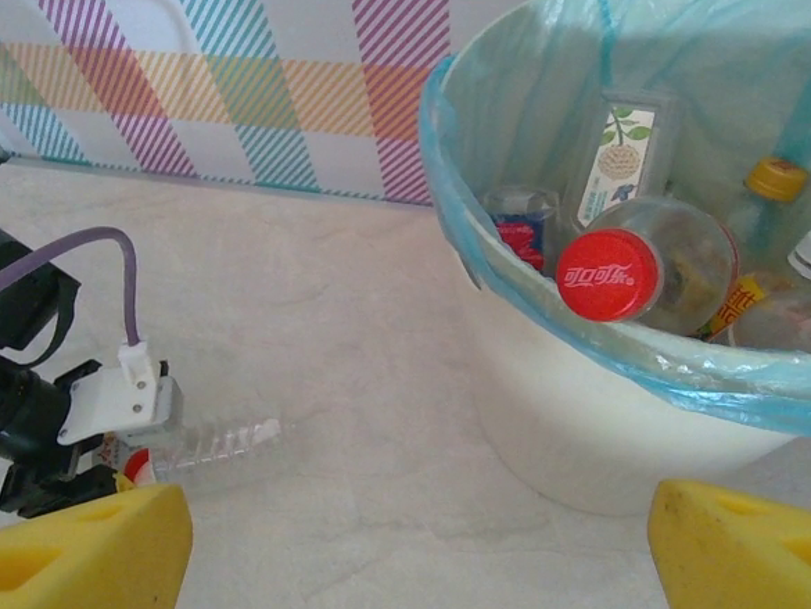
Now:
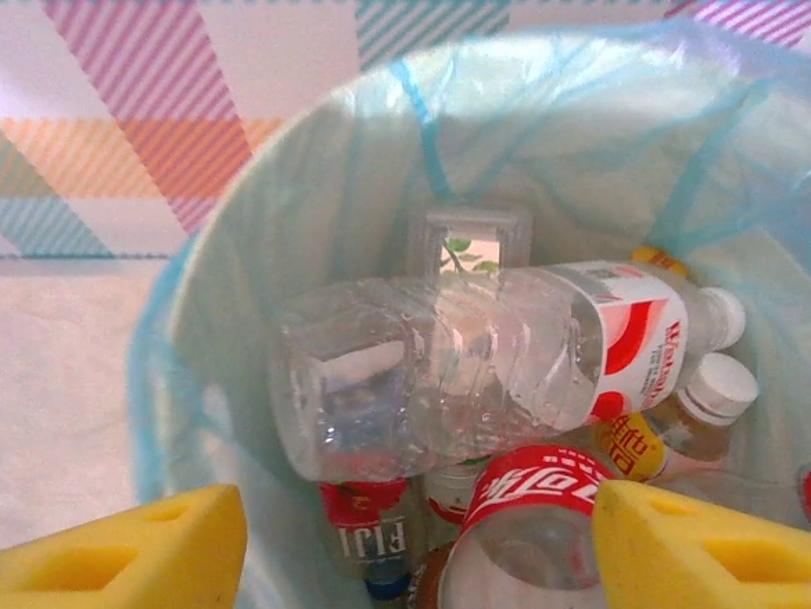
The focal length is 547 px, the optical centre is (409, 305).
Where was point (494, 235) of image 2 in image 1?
[652, 107]
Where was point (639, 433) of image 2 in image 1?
[750, 293]
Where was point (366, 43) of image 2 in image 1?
hidden
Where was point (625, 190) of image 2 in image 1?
[759, 101]
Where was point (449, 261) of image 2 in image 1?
[613, 124]
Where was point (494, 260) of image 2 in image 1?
[647, 126]
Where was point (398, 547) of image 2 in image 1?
hidden
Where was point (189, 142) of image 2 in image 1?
[408, 87]
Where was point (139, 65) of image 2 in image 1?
[393, 19]
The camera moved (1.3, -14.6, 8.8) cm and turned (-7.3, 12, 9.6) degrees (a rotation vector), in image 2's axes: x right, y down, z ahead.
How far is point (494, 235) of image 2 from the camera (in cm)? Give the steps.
In image 1: (652, 107)
Lens distortion: small
Without the rotation = (652, 107) rotated by (7.3, -12, -9.6) degrees = (494, 10)
Parallax in y = 10 − 235 = -225 px
Pixels from centre = 10 − 305 = -295 px
Depth = (focal length × move down − pixels from centre × move ahead) ÷ parallax = (547 × (-14.6) − (-295) × 8.8) ÷ (-225) = (-7986.2 − (-2596)) ÷ (-225) = -5390.2 ÷ (-225) = 24.0 cm
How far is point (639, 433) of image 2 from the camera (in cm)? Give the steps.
In image 1: (750, 293)
Lens distortion: small
Without the rotation = (750, 293) rotated by (7.3, -12, -9.6) degrees = (600, 184)
Parallax in y = 184 − 433 = -249 px
Pixels from centre = 184 − 305 = -121 px
Depth = (focal length × move down − pixels from centre × move ahead) ÷ parallax = (547 × (-14.6) − (-121) × 8.8) ÷ (-249) = (-7986.2 − (-1064.8)) ÷ (-249) = -6921.4 ÷ (-249) = 27.8 cm
